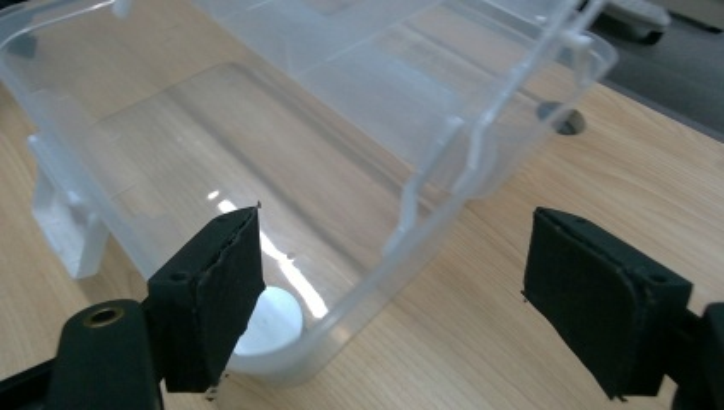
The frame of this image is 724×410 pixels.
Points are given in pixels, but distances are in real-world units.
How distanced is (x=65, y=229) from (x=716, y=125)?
5.173 feet

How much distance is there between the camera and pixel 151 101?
360mm

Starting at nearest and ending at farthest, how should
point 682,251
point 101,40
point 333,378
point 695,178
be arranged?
1. point 333,378
2. point 682,251
3. point 695,178
4. point 101,40

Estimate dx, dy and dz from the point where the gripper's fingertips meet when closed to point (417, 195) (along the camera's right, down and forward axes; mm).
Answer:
(38, -14, 197)

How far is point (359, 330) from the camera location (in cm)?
24.7

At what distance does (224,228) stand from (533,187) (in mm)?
298

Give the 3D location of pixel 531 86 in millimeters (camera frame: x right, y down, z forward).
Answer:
(184, -128, 399)

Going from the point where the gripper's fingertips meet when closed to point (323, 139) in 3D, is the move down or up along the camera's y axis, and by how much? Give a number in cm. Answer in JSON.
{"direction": "up", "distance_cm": 6.7}

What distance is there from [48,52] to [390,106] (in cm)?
37.5

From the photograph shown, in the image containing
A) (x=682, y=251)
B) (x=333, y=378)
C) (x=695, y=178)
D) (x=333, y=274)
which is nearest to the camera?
(x=333, y=378)

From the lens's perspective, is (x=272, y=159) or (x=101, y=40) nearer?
(x=272, y=159)

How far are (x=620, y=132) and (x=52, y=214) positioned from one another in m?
0.471

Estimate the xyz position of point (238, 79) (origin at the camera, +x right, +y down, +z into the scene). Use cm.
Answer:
(-12.8, -13.0, 38.4)

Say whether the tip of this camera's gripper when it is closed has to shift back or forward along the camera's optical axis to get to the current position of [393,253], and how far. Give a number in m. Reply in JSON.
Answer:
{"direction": "forward", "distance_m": 0.063}

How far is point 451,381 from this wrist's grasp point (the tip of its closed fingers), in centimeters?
16.5

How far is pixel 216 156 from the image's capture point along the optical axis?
0.325m

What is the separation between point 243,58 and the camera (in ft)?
1.328

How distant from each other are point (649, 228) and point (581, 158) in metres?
0.082

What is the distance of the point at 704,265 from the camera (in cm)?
28.5

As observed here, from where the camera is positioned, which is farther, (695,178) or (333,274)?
(695,178)

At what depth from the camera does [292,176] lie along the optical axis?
1.037ft

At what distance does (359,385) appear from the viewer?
0.228 m

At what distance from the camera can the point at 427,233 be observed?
18.2cm

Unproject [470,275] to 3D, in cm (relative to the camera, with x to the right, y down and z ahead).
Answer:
(8.0, 5.2, 27.2)

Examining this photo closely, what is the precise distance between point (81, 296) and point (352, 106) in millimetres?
269

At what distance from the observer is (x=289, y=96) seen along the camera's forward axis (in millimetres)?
374

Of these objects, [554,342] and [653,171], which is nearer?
[554,342]
